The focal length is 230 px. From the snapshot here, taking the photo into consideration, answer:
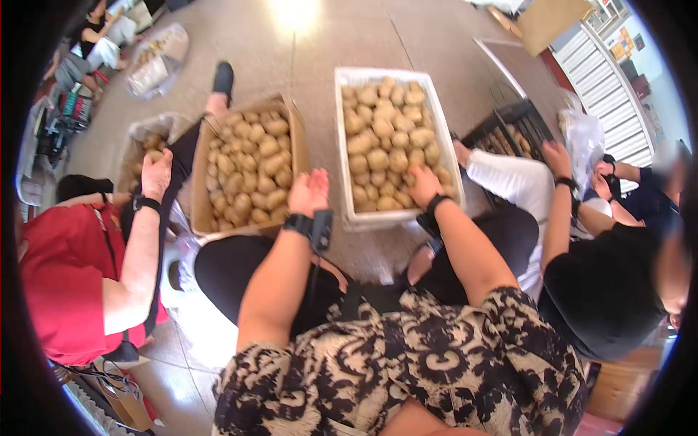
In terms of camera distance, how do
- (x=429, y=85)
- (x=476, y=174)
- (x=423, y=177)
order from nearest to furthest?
(x=423, y=177)
(x=429, y=85)
(x=476, y=174)

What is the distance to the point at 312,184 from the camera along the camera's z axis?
0.52m

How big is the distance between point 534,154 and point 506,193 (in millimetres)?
490

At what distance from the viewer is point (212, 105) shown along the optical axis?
0.67 meters

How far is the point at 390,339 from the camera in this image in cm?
22.8

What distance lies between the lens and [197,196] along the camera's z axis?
555 mm

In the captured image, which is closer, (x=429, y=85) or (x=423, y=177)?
(x=423, y=177)

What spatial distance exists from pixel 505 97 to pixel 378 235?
3.827ft

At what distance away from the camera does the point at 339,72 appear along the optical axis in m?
0.59

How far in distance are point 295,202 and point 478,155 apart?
2.009ft

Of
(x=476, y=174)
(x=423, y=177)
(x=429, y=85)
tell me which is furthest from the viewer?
(x=476, y=174)

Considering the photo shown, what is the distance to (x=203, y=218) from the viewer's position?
0.58 metres

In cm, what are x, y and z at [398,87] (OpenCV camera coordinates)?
(13.4, -40.2, 63.5)

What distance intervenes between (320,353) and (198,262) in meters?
0.30

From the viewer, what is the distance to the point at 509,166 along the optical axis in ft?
1.73

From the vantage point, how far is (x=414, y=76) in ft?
2.05

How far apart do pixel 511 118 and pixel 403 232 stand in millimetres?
799

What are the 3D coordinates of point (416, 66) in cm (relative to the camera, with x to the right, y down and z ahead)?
(32.1, -78.0, 98.3)

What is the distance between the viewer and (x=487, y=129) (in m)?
0.70

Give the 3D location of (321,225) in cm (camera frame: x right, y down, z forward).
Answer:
(-5.8, 2.2, 36.7)

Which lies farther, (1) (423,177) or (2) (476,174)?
(2) (476,174)

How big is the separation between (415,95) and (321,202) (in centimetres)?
45.7
